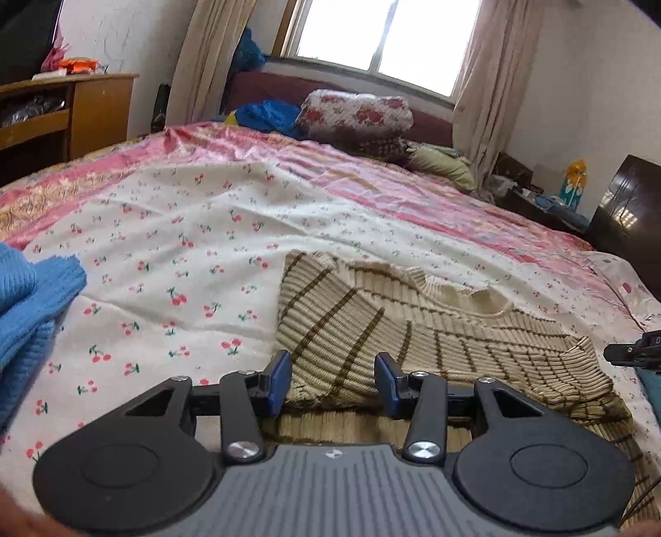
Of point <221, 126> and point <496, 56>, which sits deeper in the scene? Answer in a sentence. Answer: I think point <496, 56>.
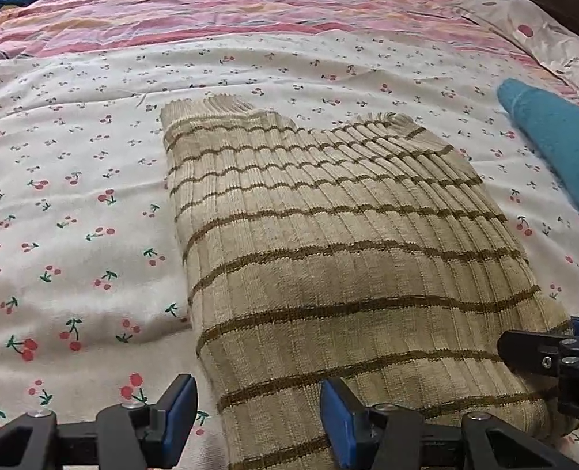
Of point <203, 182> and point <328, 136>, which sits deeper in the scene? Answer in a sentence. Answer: I think point <328, 136>.
